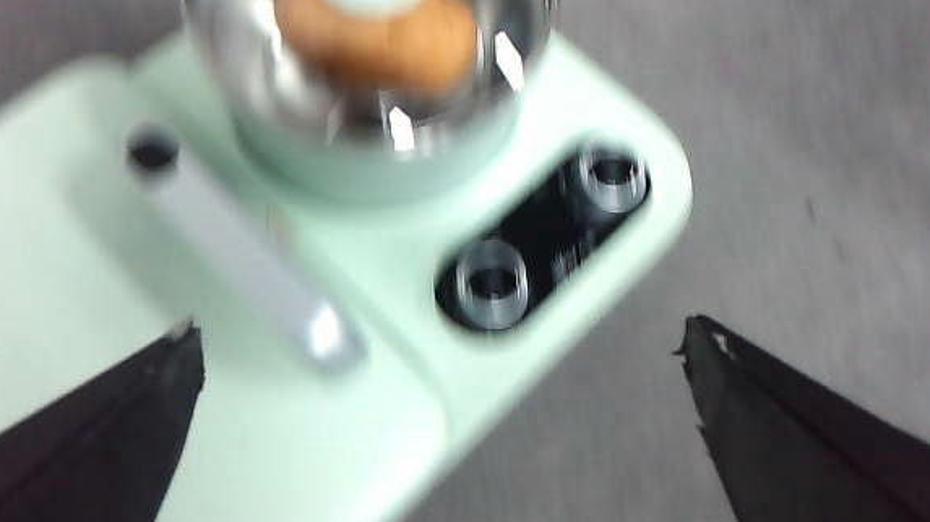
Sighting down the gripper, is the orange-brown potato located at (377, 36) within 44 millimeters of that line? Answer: yes
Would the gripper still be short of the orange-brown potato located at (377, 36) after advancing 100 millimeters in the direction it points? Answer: yes
